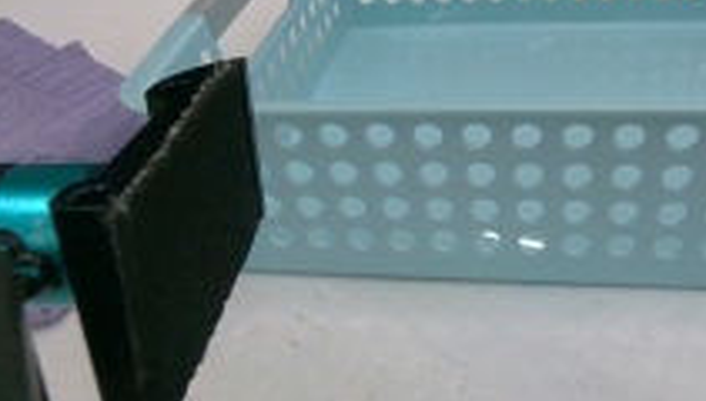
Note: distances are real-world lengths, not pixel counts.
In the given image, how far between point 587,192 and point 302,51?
19.4 centimetres

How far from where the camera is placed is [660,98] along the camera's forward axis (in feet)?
1.068

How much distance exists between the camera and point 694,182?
211 mm

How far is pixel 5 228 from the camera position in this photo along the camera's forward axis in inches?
3.27

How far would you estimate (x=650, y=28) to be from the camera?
373 millimetres

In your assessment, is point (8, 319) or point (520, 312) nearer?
point (8, 319)

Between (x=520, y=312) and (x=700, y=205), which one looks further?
(x=520, y=312)

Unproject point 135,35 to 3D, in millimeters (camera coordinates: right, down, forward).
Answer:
(-136, -106, 477)

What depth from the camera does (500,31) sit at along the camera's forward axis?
0.395m

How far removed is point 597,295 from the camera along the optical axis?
249 millimetres

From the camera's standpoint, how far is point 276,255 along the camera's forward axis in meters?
0.280

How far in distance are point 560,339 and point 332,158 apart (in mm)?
96

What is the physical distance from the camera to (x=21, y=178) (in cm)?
8.6

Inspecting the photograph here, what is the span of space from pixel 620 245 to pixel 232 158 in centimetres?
17.3

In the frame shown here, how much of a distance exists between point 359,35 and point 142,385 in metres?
0.362

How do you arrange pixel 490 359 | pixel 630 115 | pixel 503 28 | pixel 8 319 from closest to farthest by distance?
pixel 8 319
pixel 630 115
pixel 490 359
pixel 503 28

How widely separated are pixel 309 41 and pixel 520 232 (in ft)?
0.607

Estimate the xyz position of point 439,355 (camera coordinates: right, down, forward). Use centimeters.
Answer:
(3.0, 5.1, 24.4)

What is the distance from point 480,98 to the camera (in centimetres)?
34.9

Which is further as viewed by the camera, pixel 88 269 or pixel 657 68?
pixel 657 68

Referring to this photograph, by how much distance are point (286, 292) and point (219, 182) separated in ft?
0.619

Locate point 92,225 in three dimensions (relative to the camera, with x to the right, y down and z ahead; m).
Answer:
(-0.024, 0.002, 0.072)

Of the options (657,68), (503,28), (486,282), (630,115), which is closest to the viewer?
(630,115)
